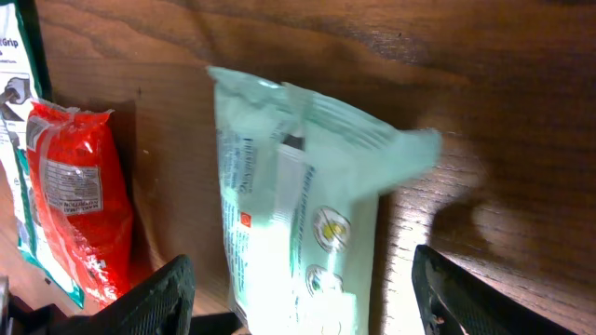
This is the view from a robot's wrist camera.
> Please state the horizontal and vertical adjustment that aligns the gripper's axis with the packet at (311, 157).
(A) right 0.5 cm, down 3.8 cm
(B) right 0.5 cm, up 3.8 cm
(B) right 0.5 cm, up 3.8 cm
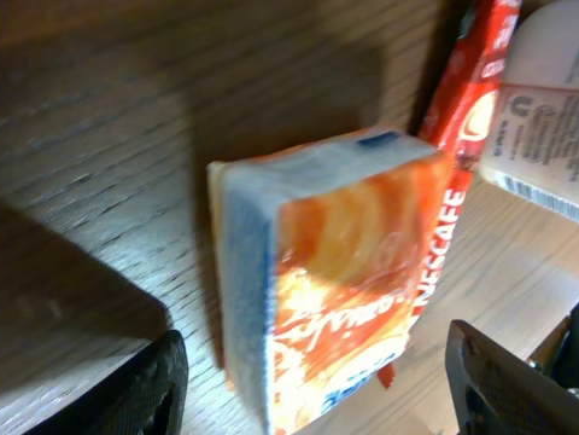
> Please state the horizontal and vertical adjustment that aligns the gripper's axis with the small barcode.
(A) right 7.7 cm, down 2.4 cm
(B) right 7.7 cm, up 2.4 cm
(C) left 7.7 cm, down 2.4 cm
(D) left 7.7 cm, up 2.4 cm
(B) right 7.7 cm, up 2.4 cm
